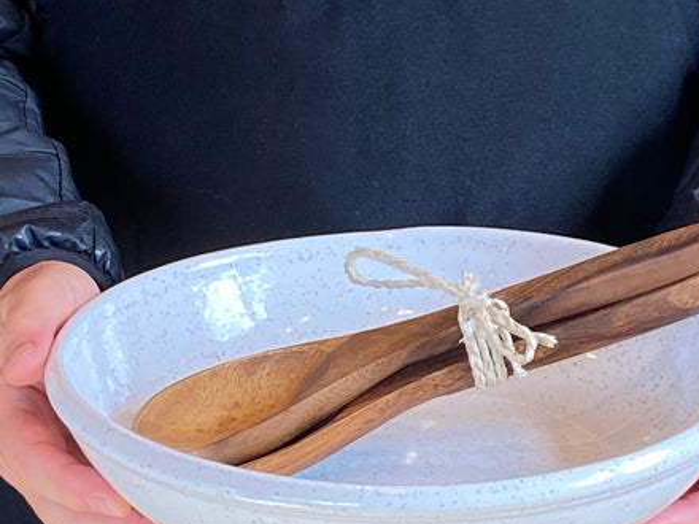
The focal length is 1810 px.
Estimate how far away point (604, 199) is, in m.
0.94
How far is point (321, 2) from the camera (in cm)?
89.0
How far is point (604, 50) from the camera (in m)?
0.91
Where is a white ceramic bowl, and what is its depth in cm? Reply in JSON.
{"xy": [428, 456], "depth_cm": 78.7}
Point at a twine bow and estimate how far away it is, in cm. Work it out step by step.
Position in the image: (472, 318)
Edge pixels: (356, 248), (531, 361)
Apparent size = sqrt((531 - 356)^2 + (361 - 248)^2) = 208 px
Real size: about 8.5 cm
Depth = focal length * real size / apparent size = 1810 * 8.5 / 208 = 74.0 cm
